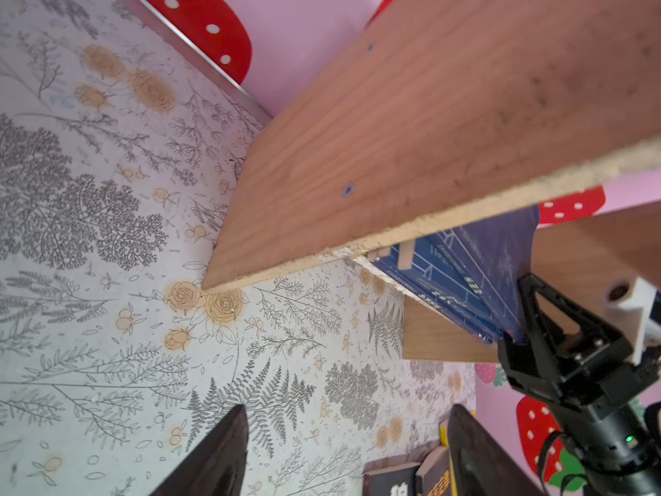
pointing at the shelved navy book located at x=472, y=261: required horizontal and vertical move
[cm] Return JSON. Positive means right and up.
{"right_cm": 7.5, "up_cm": 0.9}
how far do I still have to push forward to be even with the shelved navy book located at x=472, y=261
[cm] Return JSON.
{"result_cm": 8.9}
